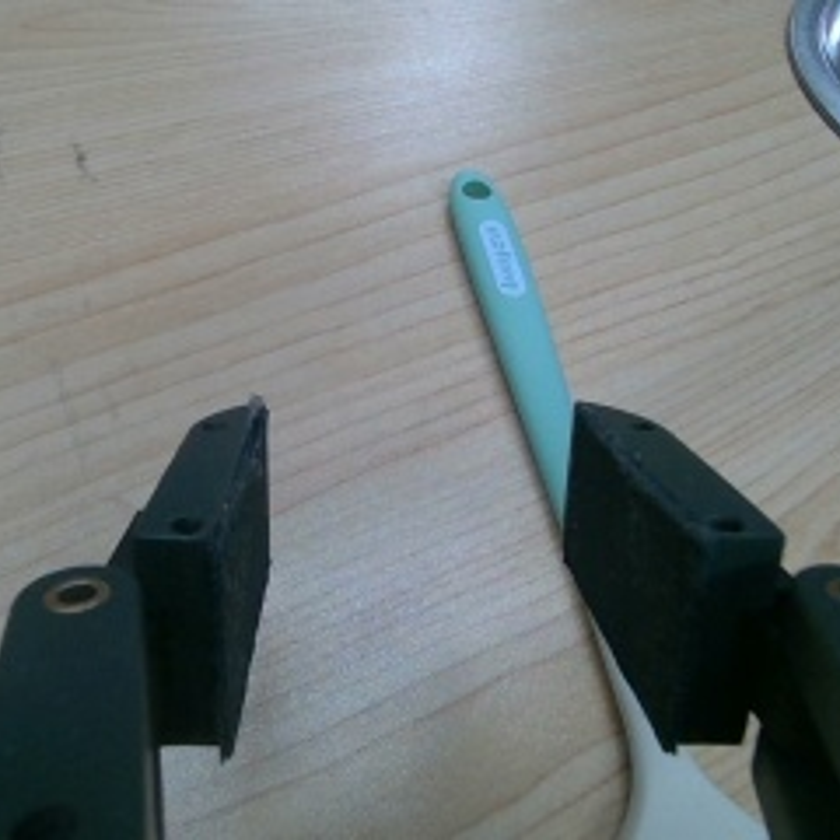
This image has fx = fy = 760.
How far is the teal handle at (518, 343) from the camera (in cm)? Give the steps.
Actual size ≈ 1.3 cm
Opposite edges: (498, 350), (551, 332)
Apparent size = √((551 − 498)² + (350 − 332)²) = 56 px
Depth = focal length × actual size / apparent size = 760 × 1.3 / 56 = 17.6 cm
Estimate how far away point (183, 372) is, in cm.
17.2
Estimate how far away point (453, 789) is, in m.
0.133
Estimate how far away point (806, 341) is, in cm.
18.8
